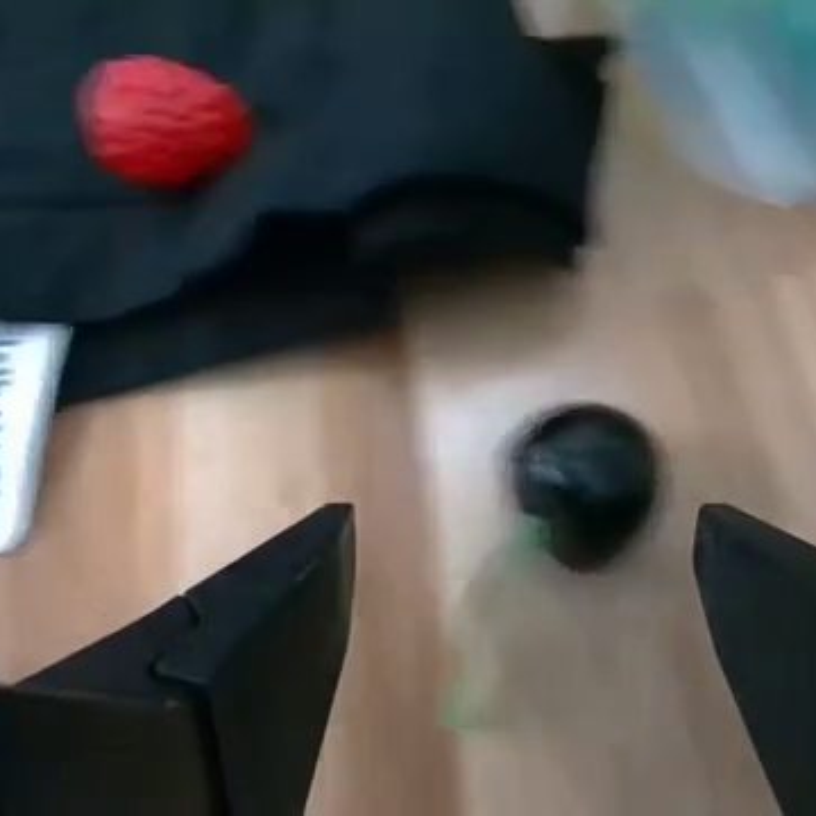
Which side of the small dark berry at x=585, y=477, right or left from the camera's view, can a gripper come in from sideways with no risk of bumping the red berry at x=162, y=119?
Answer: right
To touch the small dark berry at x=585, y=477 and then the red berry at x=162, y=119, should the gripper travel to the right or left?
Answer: left
